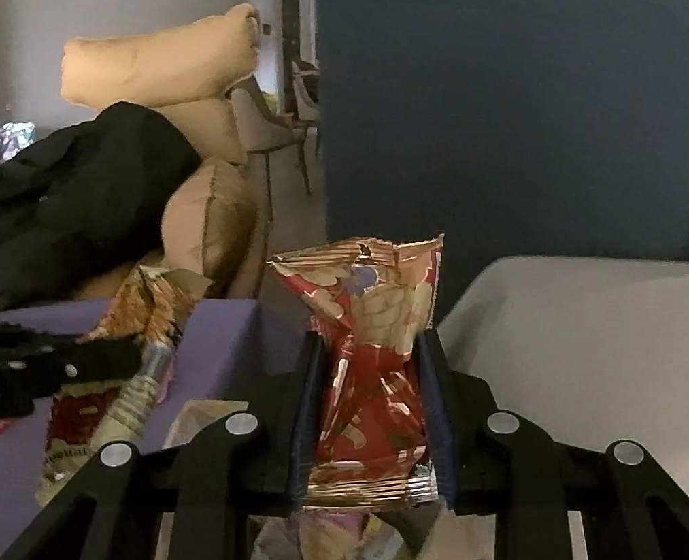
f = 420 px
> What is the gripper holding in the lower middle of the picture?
A shiny, crumpled snack packet
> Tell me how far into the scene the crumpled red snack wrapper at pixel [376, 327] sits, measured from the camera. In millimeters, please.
Around 117 millimeters.
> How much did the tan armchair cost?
The photo can't show what the armchair cost, so I can't tell.
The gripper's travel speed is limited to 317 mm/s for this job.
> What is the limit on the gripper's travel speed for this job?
The gripper's travel speed is limited to 317 mm/s.
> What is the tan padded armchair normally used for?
It is normally used for sitting and relaxing.
